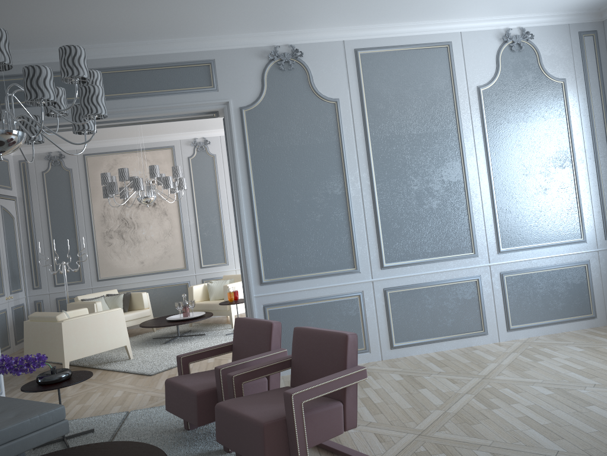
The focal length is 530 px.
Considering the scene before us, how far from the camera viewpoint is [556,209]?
4.55 meters

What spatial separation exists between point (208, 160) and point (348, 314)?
426cm

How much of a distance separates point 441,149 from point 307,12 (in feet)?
5.16

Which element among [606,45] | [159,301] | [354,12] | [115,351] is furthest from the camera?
[159,301]

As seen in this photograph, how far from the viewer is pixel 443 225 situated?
4423 millimetres

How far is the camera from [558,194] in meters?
4.56

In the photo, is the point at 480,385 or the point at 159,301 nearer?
the point at 480,385

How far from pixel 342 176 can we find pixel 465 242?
1.18 metres

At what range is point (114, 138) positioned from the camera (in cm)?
753

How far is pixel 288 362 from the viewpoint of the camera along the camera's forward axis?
285cm

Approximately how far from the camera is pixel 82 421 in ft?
11.9

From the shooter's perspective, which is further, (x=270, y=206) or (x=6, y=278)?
(x=6, y=278)

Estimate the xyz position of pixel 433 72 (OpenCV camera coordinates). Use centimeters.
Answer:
(110, -124, 445)

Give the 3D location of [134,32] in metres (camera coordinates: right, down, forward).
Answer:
(-1.26, -1.38, 3.91)

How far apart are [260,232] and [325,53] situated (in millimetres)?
1569

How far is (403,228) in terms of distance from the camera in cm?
438

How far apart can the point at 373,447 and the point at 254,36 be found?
3140mm

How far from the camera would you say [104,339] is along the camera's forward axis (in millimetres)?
5275

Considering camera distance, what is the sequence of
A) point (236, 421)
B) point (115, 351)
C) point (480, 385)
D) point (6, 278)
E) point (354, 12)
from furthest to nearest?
1. point (6, 278)
2. point (115, 351)
3. point (354, 12)
4. point (480, 385)
5. point (236, 421)

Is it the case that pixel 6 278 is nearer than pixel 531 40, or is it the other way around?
pixel 531 40

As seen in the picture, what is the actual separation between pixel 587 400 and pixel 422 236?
1.78 m

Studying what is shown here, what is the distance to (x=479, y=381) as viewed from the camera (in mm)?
3515

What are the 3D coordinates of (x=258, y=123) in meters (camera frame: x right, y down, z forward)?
(-0.37, -0.77, 4.26)
